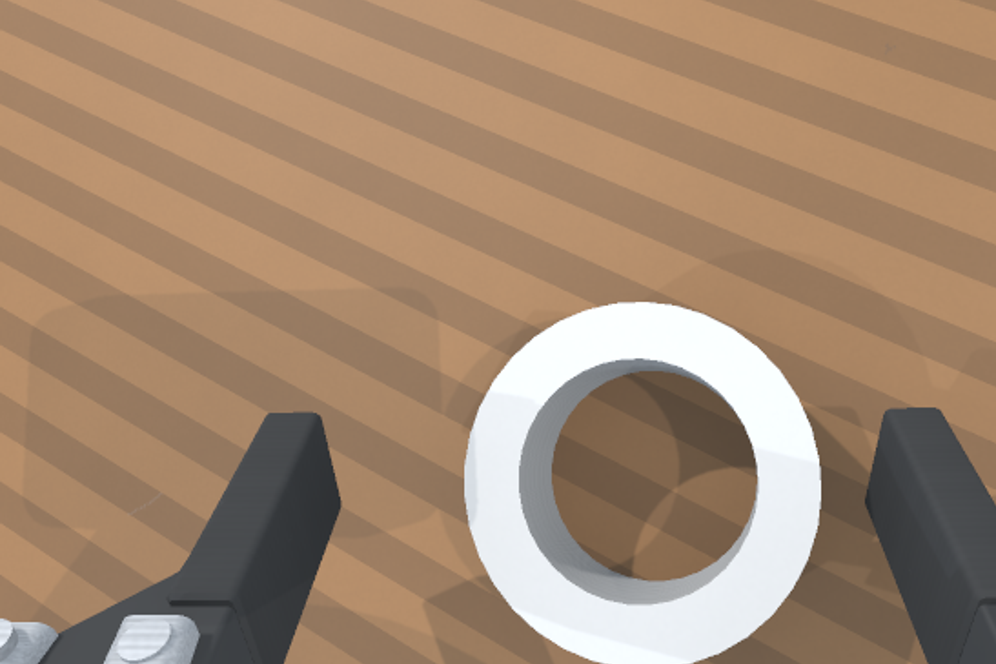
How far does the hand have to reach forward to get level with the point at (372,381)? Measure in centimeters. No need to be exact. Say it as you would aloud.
three centimetres
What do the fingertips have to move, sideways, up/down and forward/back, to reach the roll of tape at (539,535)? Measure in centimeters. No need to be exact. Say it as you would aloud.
one centimetre left, one centimetre down, zero centimetres back
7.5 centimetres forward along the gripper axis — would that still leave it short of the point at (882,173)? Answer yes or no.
no
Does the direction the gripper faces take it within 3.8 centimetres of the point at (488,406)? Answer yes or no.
yes
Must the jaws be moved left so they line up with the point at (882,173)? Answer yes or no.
no
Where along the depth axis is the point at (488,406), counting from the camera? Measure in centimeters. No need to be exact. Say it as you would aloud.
eleven centimetres
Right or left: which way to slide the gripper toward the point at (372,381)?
left
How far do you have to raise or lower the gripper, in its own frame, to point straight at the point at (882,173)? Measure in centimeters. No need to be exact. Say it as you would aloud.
three centimetres up
